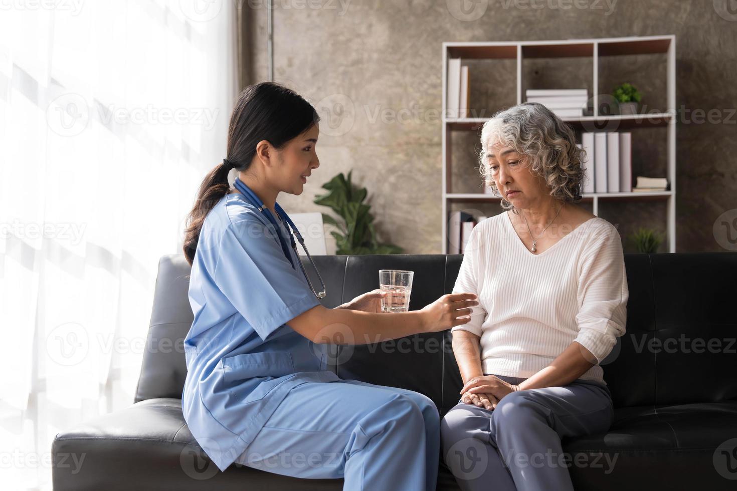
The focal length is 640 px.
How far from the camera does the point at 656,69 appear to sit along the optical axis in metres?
3.94

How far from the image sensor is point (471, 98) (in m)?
4.11

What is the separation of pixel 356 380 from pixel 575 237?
78 centimetres

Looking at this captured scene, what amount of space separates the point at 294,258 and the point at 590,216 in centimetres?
90

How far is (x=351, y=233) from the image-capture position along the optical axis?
4.04 metres

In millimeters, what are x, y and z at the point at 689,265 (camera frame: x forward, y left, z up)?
(2131, -1065, -66)

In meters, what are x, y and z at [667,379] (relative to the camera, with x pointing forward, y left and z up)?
(2.06, -0.96, -0.43)

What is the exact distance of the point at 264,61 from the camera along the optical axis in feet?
14.1

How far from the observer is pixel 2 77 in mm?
2182

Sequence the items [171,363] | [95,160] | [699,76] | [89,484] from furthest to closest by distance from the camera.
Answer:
[699,76]
[95,160]
[171,363]
[89,484]

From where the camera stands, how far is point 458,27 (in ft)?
13.5

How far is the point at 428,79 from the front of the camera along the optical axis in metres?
4.13

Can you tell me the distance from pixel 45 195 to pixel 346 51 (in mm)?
2401

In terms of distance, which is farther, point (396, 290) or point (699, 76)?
point (699, 76)

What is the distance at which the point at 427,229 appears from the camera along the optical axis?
4160 millimetres

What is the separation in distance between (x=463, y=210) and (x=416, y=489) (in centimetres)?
282

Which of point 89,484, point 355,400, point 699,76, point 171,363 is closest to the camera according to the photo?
point 355,400

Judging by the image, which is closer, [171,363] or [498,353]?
[498,353]

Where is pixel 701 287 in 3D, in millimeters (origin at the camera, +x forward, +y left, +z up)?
(2107, -1093, -137)

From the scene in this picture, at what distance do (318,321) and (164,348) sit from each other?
98 centimetres

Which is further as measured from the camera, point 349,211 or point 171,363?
point 349,211

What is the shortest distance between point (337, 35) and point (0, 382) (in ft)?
9.67

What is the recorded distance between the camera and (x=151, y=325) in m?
2.28
